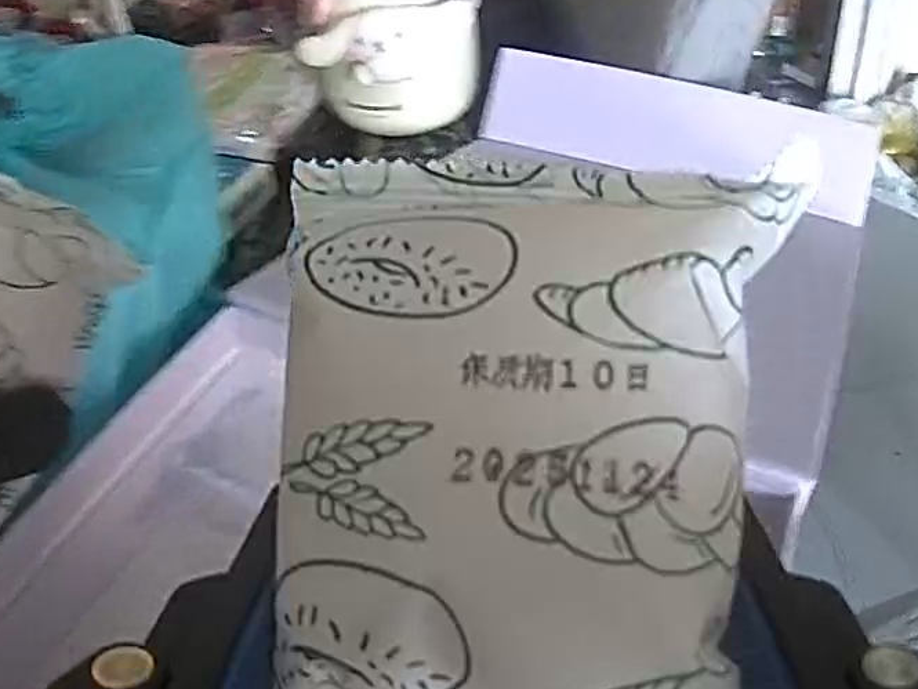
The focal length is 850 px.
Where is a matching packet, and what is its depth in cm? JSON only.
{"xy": [511, 467], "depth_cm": 8.8}
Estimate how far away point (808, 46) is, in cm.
199.3
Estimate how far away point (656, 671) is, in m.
0.081
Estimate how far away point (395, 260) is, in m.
0.105
